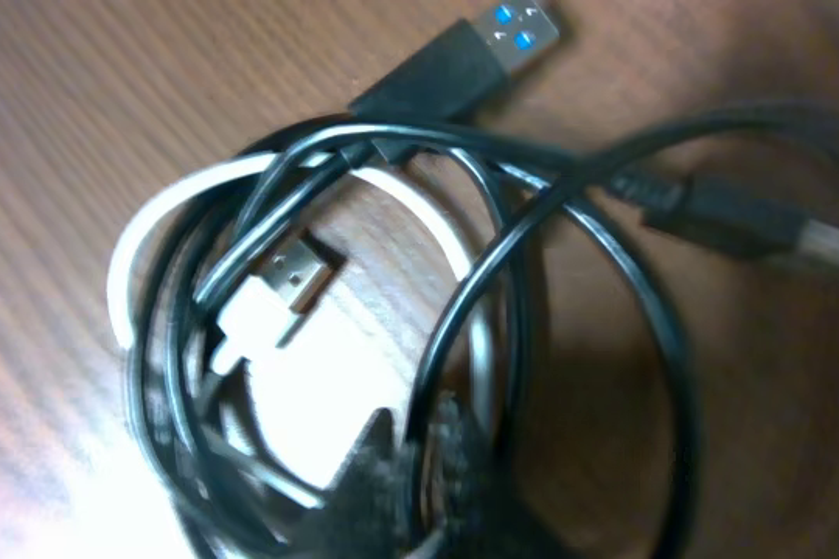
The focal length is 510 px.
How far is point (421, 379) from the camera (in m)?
0.10
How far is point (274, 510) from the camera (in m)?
0.11
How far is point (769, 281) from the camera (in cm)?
9.7
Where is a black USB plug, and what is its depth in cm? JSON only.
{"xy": [434, 90], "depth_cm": 10.0}
